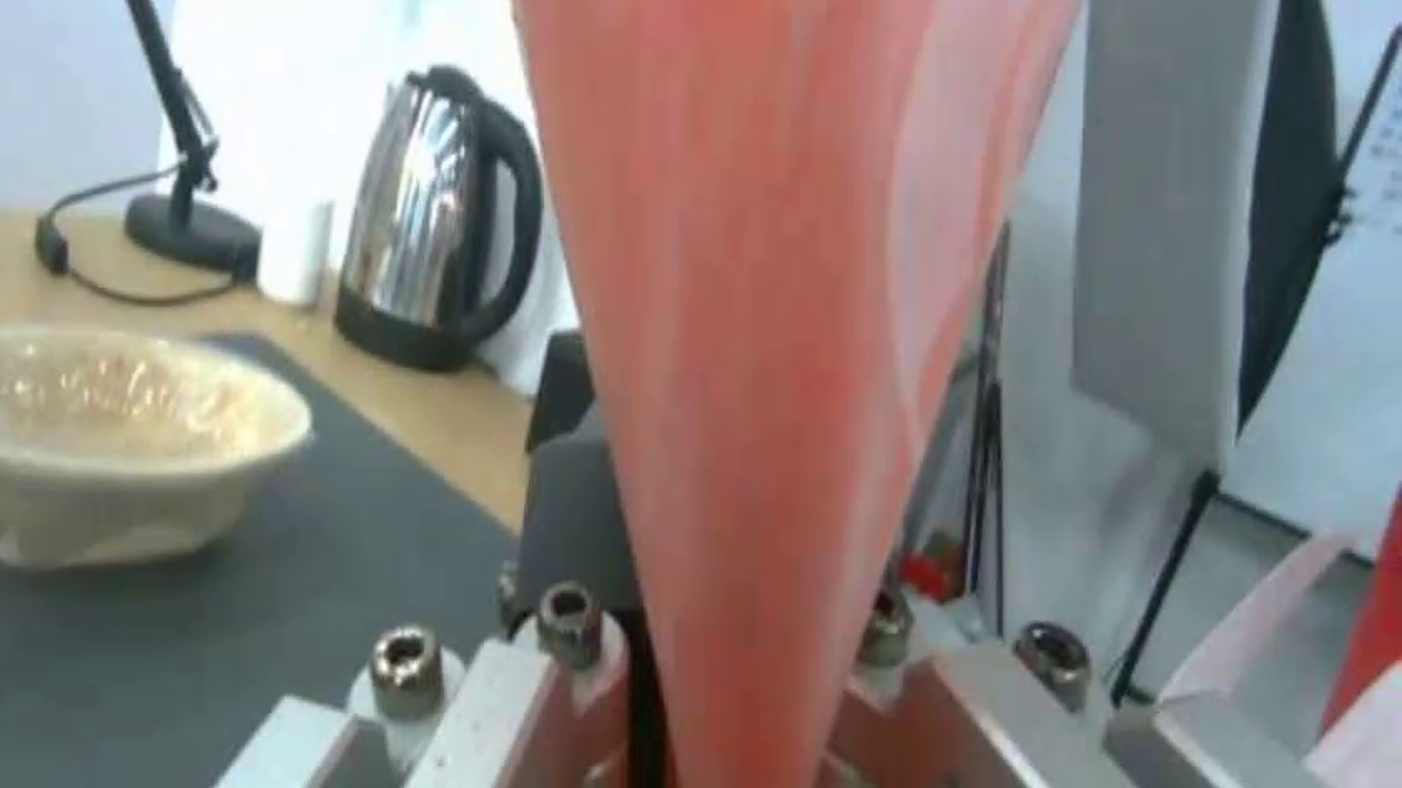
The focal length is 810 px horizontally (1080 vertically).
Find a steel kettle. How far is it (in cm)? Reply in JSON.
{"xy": [413, 273], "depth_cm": 83.2}
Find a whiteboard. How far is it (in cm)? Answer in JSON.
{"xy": [1316, 461], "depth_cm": 207.6}
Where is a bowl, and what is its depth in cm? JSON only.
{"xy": [130, 428], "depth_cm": 49.4}
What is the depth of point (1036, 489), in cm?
275.7
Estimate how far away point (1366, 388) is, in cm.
200.6
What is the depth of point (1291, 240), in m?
1.408
